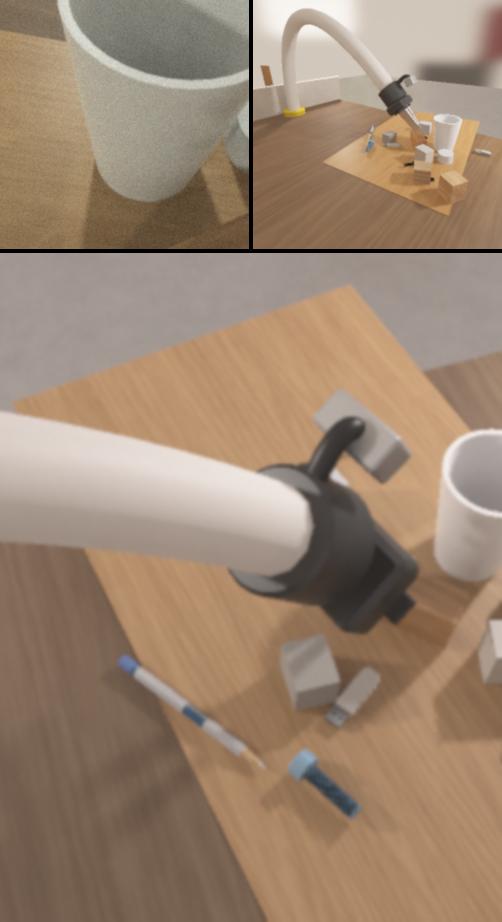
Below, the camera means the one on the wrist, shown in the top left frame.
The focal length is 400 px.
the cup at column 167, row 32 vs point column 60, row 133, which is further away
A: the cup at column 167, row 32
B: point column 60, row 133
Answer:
B
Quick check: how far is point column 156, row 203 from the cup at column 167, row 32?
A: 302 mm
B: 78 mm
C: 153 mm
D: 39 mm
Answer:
B
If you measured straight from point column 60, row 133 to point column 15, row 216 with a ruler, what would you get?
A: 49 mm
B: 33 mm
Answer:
A
